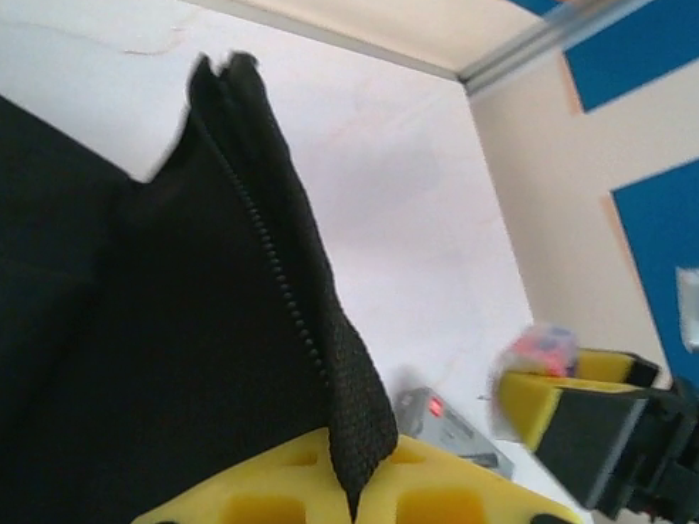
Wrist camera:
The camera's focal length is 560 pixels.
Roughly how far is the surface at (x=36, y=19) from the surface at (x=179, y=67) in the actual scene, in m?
That's roughly 0.113 m.

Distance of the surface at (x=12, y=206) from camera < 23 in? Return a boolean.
True

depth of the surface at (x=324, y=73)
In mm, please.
Around 608 mm.

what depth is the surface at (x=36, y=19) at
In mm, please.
I'd estimate 404 mm.

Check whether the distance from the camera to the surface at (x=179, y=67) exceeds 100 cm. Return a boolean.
False

